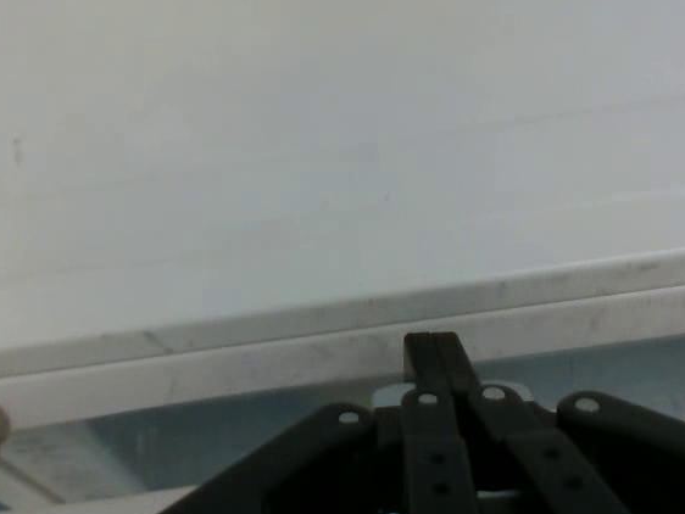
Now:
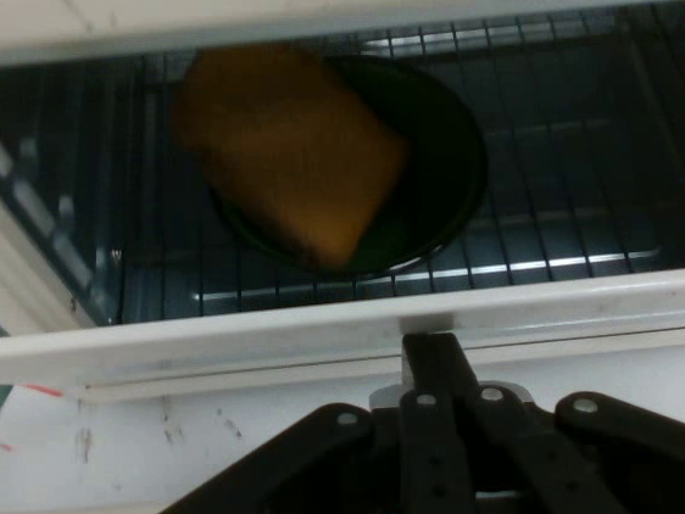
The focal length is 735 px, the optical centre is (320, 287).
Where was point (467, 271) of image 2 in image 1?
hidden
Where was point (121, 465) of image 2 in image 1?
out of view
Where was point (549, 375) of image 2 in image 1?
out of view
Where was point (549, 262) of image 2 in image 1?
hidden
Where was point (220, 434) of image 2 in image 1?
out of view
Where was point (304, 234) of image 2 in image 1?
hidden
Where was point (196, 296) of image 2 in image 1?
hidden
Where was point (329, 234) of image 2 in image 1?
hidden
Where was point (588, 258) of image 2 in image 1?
hidden
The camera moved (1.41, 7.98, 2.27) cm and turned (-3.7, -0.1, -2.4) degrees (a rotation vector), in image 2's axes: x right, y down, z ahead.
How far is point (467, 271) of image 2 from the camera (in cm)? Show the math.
Same point in image 1: hidden, so can't triangulate
Estimated depth ≈ 44.6 cm
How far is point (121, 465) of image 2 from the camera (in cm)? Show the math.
Same point in image 1: out of view, so can't triangulate
Estimated depth ≈ 44.5 cm
